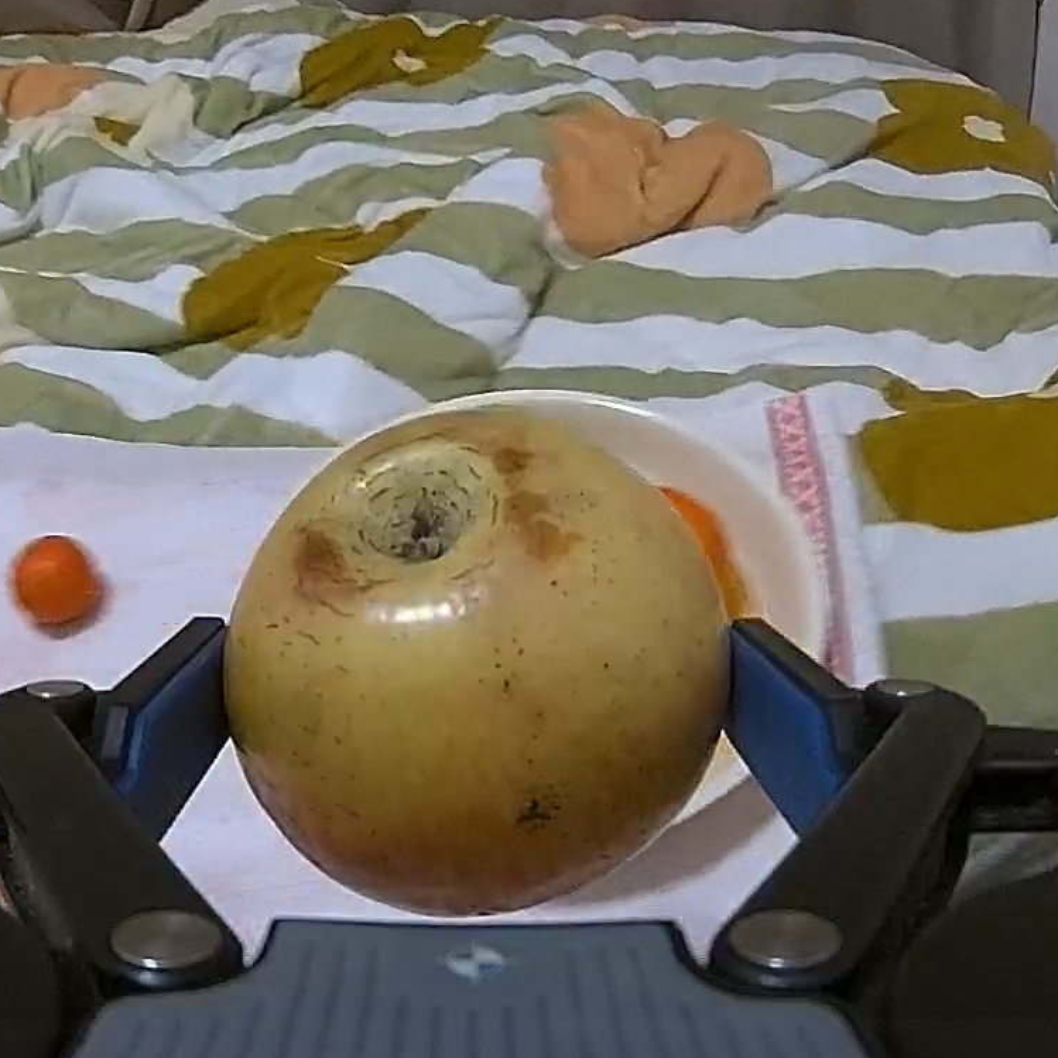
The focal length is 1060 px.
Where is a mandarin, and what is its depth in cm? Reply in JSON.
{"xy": [58, 577], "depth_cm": 38.2}
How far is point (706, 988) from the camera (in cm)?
5.3
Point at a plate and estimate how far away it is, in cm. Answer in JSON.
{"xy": [766, 504], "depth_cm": 37.5}
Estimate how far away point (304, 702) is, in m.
0.110
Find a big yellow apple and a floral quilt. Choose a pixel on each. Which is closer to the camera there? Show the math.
Big yellow apple: at (479, 668), depth ~ 10.6 cm
Floral quilt: at (314, 221), depth ~ 96.8 cm
Comparison: 10.6 < 96.8
Closer: big yellow apple
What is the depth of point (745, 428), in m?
0.463
